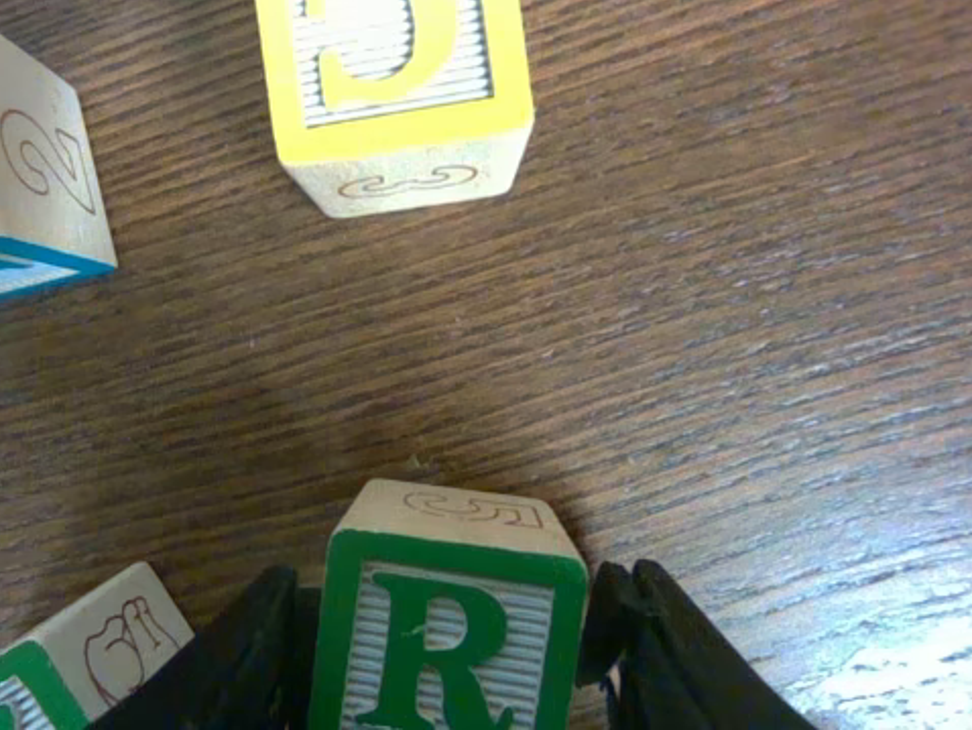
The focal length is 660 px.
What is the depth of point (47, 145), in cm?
9.9
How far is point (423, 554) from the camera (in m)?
0.078
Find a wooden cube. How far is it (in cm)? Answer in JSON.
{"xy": [456, 584], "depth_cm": 7.7}
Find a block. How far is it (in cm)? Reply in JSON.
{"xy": [397, 80], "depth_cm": 8.1}
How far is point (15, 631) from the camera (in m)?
0.115
